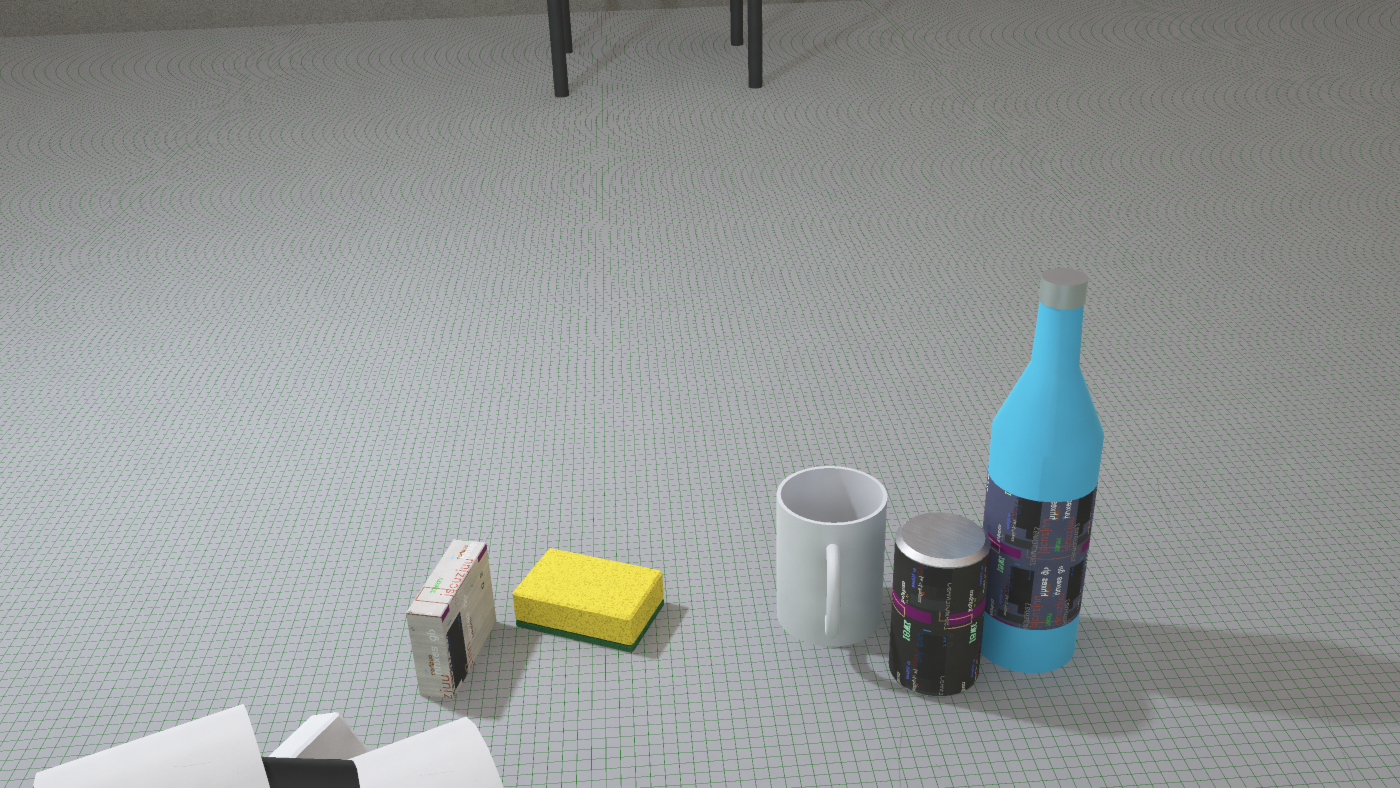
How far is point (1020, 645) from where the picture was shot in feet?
3.05

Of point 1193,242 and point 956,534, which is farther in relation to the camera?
point 1193,242

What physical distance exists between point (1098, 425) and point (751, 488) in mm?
389

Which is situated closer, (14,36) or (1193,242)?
(1193,242)

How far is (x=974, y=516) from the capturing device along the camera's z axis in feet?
3.69

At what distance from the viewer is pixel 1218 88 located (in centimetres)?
237.9

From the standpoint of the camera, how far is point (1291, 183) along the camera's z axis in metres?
1.89

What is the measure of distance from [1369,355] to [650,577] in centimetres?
87.9

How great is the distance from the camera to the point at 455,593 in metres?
0.92

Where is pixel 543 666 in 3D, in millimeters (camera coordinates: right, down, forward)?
(-119, 207, 961)

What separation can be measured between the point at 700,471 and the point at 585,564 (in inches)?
8.61

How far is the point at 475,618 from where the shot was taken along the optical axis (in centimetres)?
96.3

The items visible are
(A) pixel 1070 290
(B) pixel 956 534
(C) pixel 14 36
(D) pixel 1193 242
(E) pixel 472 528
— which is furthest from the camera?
(C) pixel 14 36

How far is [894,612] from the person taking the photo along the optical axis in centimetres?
90.9

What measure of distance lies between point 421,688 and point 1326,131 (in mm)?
1845

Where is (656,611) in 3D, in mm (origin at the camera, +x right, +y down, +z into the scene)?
(-35, 173, 1008)

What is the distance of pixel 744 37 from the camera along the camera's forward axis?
2889mm
